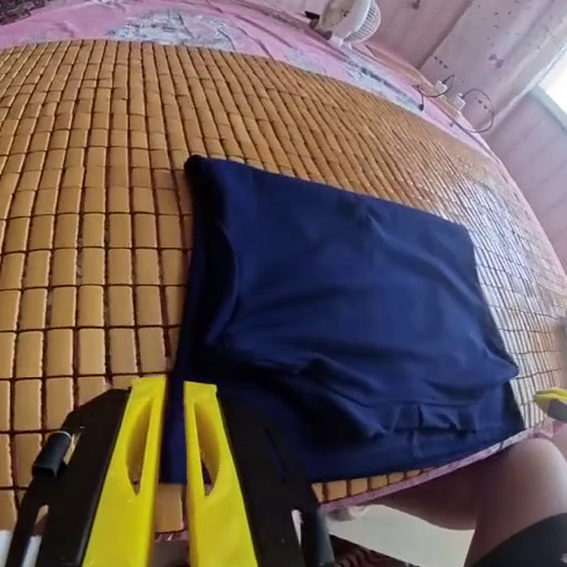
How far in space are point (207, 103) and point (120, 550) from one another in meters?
0.604

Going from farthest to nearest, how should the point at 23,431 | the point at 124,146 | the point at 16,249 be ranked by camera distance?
the point at 124,146
the point at 16,249
the point at 23,431

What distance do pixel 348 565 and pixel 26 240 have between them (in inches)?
23.19

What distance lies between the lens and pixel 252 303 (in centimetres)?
31.9

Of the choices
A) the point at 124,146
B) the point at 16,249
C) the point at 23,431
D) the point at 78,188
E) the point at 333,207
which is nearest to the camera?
the point at 23,431

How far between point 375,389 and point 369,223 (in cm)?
24.6

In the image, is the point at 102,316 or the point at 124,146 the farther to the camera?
the point at 124,146

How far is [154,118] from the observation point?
442 millimetres

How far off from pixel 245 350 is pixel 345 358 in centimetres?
11.1

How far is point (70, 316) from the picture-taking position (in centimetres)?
23.4

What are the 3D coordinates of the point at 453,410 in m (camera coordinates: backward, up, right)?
(-0.375, -0.139, 0.222)

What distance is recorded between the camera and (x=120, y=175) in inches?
13.69

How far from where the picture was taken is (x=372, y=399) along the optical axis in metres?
0.323

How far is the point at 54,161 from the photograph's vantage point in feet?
1.071

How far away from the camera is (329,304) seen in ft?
1.193

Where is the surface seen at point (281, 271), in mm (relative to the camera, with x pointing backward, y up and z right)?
(-361, 13, -2)

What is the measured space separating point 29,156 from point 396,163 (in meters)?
0.651

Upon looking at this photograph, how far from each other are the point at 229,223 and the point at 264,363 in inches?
6.13

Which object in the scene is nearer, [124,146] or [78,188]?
[78,188]

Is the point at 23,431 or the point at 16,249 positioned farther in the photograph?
the point at 16,249

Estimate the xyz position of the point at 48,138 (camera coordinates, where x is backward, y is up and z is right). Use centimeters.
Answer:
(-34.6, 21.7, -28.5)

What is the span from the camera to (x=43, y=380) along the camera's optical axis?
19.7cm

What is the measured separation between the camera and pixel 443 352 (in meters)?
0.418
